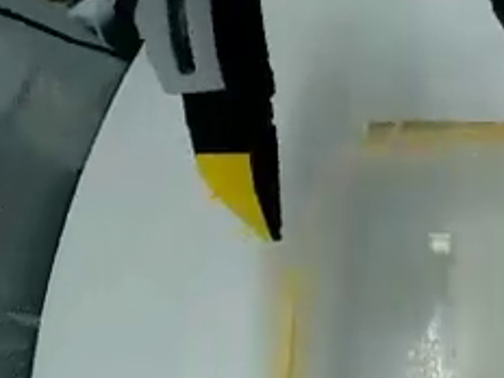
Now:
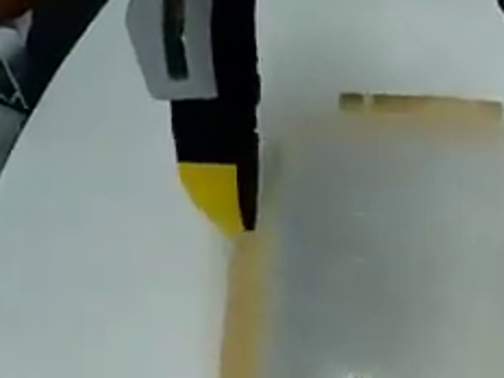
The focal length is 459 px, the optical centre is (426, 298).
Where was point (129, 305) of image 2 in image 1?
hidden
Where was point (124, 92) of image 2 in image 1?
hidden
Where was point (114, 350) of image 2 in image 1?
[234, 225]
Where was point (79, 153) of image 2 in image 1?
hidden
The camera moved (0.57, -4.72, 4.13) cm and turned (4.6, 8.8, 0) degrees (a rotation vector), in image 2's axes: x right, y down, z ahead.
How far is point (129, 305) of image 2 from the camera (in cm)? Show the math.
Match in image 1: hidden, so can't triangulate
Depth by eye: about 19.0 cm
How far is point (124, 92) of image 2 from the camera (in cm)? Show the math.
Match in image 1: hidden, so can't triangulate
Depth by eye: about 24.4 cm
